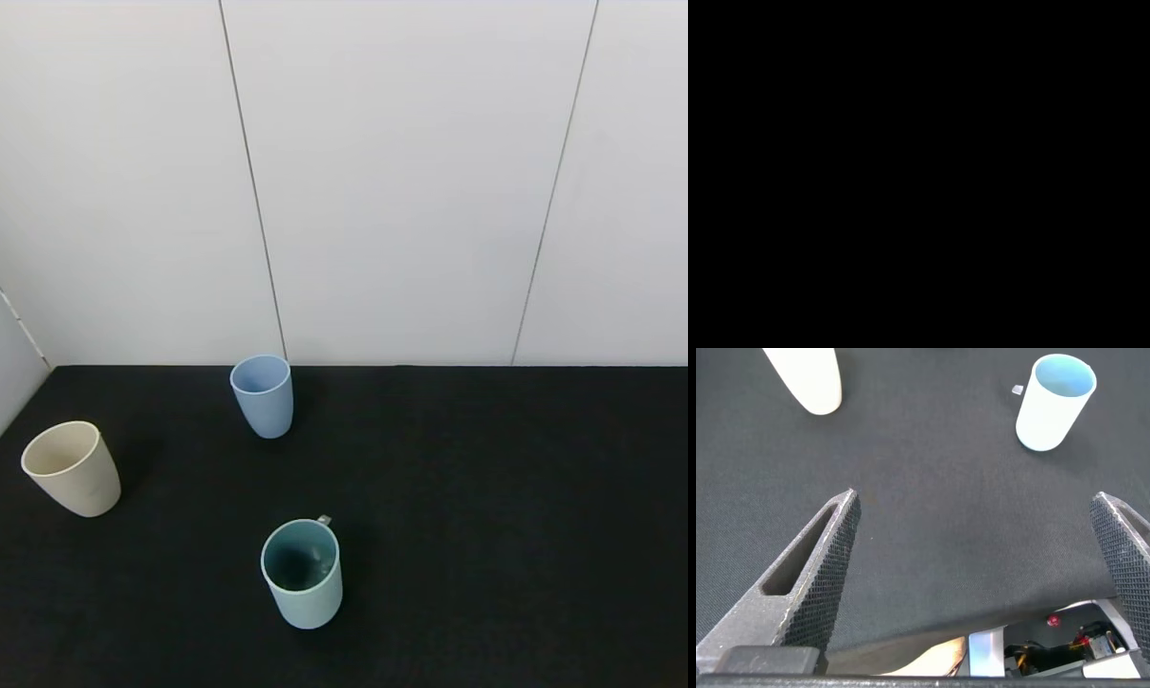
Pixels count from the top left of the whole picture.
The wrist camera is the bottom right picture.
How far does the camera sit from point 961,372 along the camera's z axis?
470 mm

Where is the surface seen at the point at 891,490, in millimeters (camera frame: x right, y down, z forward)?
(-38, -34, 377)

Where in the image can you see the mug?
(1054, 401)

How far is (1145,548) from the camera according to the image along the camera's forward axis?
0.089m

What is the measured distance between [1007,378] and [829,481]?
0.996 ft

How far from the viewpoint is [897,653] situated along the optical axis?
321 mm

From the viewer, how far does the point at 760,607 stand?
0.080m

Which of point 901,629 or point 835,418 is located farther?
point 835,418

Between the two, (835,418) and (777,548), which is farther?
(835,418)

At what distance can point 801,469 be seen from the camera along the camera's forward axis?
39.7cm

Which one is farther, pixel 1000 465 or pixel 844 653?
pixel 1000 465

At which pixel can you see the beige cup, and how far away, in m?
[806,376], 0.368 m

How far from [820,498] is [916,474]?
0.393 feet

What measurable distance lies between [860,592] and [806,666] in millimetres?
262

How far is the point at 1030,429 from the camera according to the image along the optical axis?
0.378 metres

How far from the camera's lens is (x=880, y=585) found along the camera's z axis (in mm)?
323

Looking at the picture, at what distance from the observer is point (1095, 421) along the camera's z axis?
416mm

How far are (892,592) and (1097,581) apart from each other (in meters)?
0.220

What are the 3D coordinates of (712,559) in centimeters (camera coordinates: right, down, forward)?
(-22.6, 4.4, 34.6)
